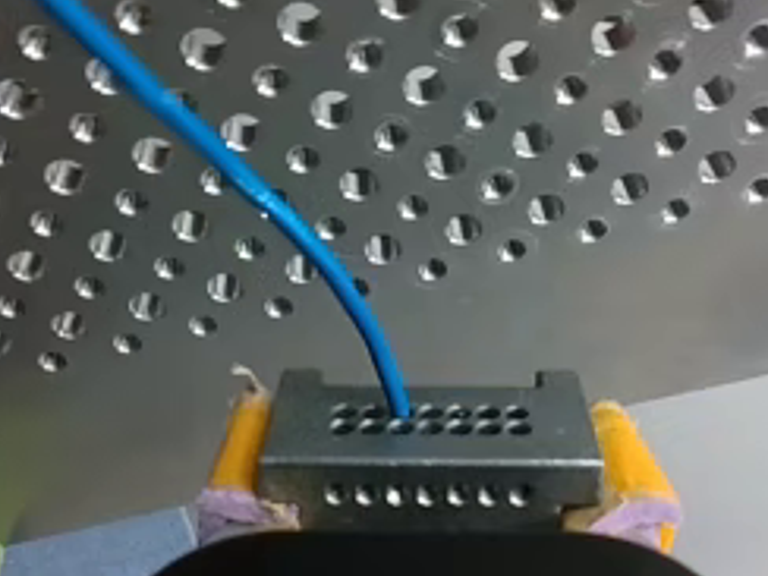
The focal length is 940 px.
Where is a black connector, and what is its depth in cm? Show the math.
Position in the image: (426, 470)
Endpoints: (262, 451), (599, 451)
Size in pixels = 599 - 262 = 337 px
Physical size ≈ 4.0 cm
Distance = focal length × physical size / size in pixels = 940 × 4.0 / 337 = 11.2 cm
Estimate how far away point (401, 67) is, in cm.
19.6
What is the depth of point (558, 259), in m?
0.23
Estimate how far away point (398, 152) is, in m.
0.21
